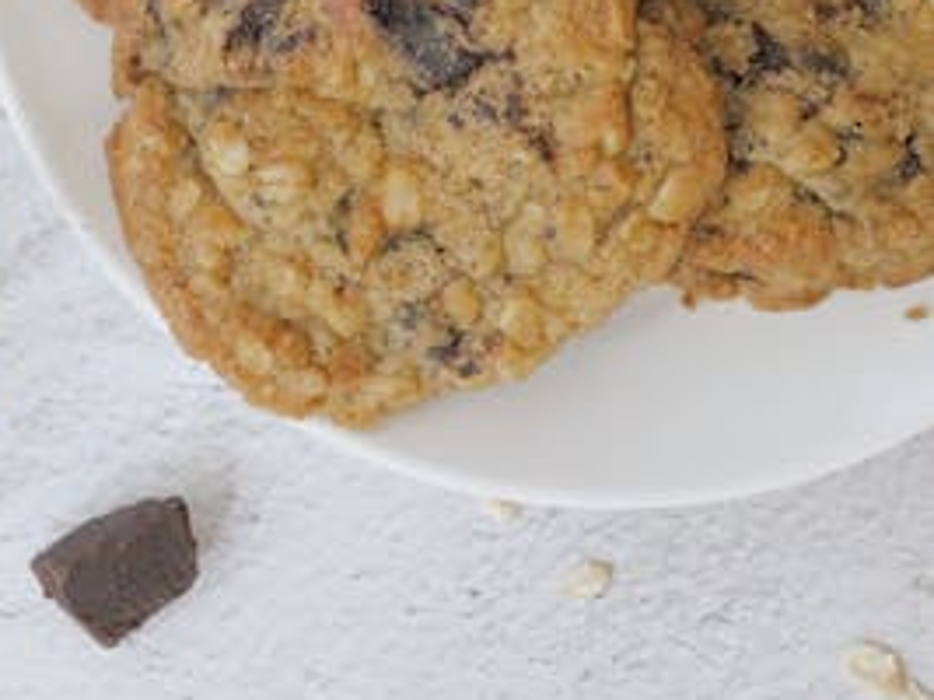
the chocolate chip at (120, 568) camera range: 60.3 cm
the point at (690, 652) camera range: 60.9 cm
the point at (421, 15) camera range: 56.2 cm
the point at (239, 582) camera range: 61.4 cm
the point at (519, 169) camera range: 55.9 cm
